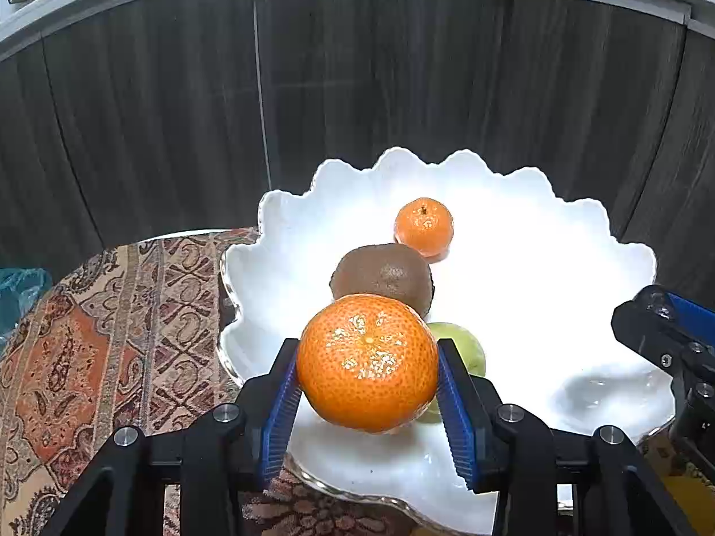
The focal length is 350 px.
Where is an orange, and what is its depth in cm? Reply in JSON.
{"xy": [366, 360], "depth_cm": 9.2}
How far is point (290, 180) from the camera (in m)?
0.645
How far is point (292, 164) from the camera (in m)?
0.626
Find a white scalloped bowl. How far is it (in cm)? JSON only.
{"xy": [535, 273], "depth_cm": 25.9}
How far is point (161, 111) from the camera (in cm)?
48.7
